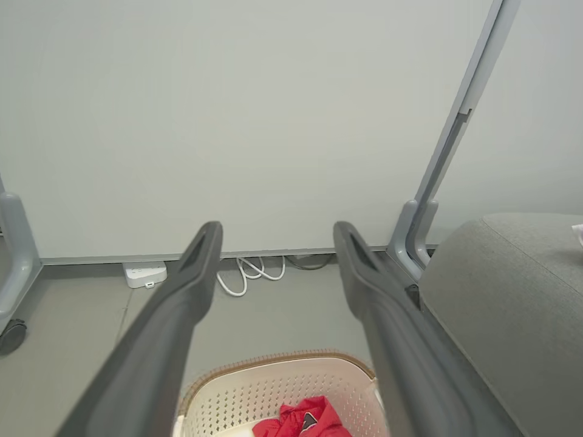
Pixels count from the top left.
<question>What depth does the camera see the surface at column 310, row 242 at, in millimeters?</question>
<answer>816 millimeters</answer>
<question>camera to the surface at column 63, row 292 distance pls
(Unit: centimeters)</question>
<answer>66 centimeters</answer>
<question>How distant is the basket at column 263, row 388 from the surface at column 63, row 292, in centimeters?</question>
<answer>53 centimeters</answer>
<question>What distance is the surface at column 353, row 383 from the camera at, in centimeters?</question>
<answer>48 centimeters</answer>
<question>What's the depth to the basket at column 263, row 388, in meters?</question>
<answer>0.47 meters</answer>
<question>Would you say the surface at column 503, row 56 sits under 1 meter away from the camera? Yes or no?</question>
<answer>Yes</answer>
